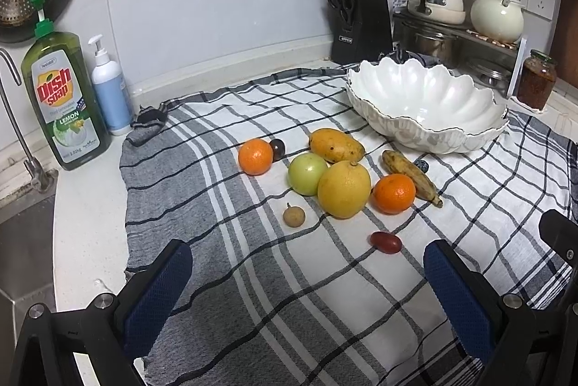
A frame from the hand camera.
**If this photo were mirrored horizontally, would the dish soap bottle near (72, 98) appear to the right or left of the lemon?**
right

**Which direction, left or right as seen in the image, should the dish soap bottle near (72, 98) be nudged to get it closer to the lemon?**
right

